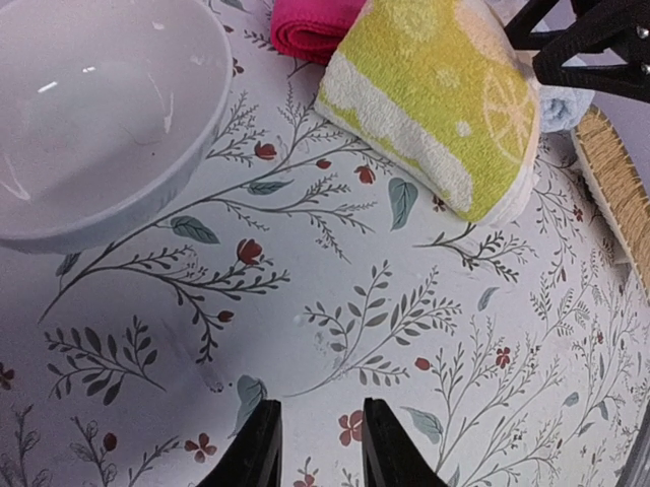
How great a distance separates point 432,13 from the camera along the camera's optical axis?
138 millimetres

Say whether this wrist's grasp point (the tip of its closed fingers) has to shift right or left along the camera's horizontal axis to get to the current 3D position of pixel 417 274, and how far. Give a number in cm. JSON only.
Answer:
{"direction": "right", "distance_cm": 5.1}

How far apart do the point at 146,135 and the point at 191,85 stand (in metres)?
0.038

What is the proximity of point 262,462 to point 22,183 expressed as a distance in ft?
0.467

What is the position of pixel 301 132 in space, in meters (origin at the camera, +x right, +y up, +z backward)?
(-0.011, 0.057, -0.180)

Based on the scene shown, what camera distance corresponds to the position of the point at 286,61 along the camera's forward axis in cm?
19.3

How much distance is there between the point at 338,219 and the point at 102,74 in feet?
0.437

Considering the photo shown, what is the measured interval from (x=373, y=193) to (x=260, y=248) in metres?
0.069

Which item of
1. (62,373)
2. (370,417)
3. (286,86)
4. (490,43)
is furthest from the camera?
(286,86)

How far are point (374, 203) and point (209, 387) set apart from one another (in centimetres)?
12.1

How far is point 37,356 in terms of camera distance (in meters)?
0.104

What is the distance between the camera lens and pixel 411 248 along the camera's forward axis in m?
0.181

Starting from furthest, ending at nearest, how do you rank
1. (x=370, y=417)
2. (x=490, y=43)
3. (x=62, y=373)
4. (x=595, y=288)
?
(x=595, y=288)
(x=490, y=43)
(x=62, y=373)
(x=370, y=417)

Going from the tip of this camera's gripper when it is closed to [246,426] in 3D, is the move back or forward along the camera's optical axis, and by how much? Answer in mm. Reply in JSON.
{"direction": "back", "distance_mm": 18}

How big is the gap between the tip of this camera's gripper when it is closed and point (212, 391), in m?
0.057

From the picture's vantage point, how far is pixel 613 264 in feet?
0.884

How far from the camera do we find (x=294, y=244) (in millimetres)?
160

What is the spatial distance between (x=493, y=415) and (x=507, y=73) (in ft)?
0.622

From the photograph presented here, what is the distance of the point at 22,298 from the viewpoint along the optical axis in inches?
4.27

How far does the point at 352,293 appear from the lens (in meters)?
0.162

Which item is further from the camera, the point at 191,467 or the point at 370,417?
the point at 191,467

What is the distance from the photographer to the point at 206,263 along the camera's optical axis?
0.469ft

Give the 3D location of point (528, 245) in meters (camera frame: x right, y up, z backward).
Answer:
(0.149, -0.004, -0.219)

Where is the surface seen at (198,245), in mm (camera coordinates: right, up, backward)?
(-53, -3, -144)

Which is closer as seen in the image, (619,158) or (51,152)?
(51,152)

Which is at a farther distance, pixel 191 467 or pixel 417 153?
pixel 417 153

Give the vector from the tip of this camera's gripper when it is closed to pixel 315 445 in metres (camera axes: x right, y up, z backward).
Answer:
(-0.003, -0.039, -0.040)
